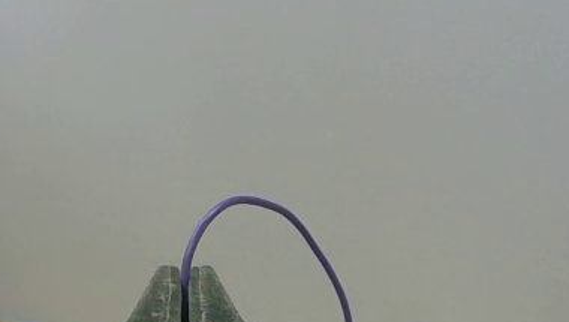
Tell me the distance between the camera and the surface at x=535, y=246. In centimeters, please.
I'd estimate 62.8 centimetres.
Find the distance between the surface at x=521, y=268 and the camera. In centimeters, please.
The depth is 64.1 centimetres.
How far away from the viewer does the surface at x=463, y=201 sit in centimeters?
63.1 centimetres from the camera.
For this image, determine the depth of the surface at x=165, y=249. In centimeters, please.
77.6 centimetres from the camera.
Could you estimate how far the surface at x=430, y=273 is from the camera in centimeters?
Somewhere near 67.6 centimetres.
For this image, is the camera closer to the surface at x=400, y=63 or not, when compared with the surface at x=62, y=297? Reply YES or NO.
YES
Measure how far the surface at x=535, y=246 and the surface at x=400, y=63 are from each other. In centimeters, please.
It's about 21.0 centimetres.
